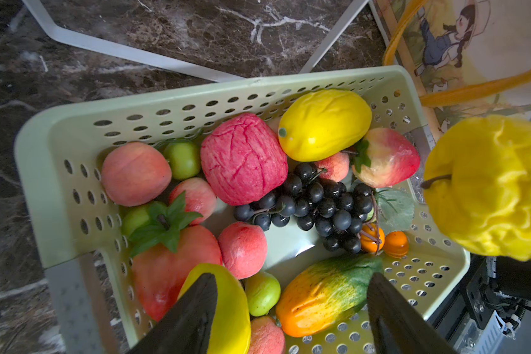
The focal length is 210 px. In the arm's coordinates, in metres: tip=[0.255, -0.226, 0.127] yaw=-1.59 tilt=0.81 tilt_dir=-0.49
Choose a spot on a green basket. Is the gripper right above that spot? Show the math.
Green basket: pixel (61, 140)
Going straight down, the gripper lands at: (245, 259)
Error right in the image ≈ -0.101 m
Error up in the image ≈ 0.064 m
Image right, in the arm's axes = (cos(yaw), sin(yaw)) = (cos(-1.59), sin(-1.59)) = (-0.019, -1.000)
Image up, in the arm's axes = (-sin(yaw), cos(yaw)) = (1.000, -0.019)
Move = error right × image right + error up × image up = -0.101 × (-0.019, -1.000) + 0.064 × (1.000, -0.019) = (0.066, 0.100) m
New position = tip + move = (0.255, -0.226) + (0.066, 0.100) = (0.321, -0.126) m
Length of the move = √(0.066² + 0.100²) = 0.120 m
Lined up (within 0.02 m)? 0.120 ≥ 0.02, so no
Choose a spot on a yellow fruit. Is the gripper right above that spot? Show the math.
Yellow fruit: pixel (326, 120)
Going straight down, the gripper lands at: (245, 259)
Error right in the image ≈ 0.041 m
Error up in the image ≈ 0.092 m
Image right, in the arm's axes = (cos(yaw), sin(yaw)) = (cos(-1.59), sin(-1.59)) = (-0.019, -1.000)
Image up, in the arm's axes = (-sin(yaw), cos(yaw)) = (1.000, -0.019)
Move = error right × image right + error up × image up = 0.041 × (-0.019, -1.000) + 0.092 × (1.000, -0.019) = (0.091, -0.043) m
New position = tip + move = (0.255, -0.226) + (0.091, -0.043) = (0.346, -0.269) m
Length of the move = √(0.091² + (-0.043)²) = 0.101 m
Lined up (within 0.02 m)? 0.101 ≥ 0.02, so no
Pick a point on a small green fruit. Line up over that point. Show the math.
Small green fruit: pixel (181, 153)
Going straight down, the gripper lands at: (245, 259)
Error right in the image ≈ -0.050 m
Error up in the image ≈ 0.074 m
Image right, in the arm's axes = (cos(yaw), sin(yaw)) = (cos(-1.59), sin(-1.59)) = (-0.019, -1.000)
Image up, in the arm's axes = (-sin(yaw), cos(yaw)) = (1.000, -0.019)
Move = error right × image right + error up × image up = -0.050 × (-0.019, -1.000) + 0.074 × (1.000, -0.019) = (0.075, 0.049) m
New position = tip + move = (0.255, -0.226) + (0.075, 0.049) = (0.330, -0.177) m
Length of the move = √(0.075² + 0.049²) = 0.090 m
Lined up to begin with (within 0.02 m)? 0.090 ≥ 0.02, so no
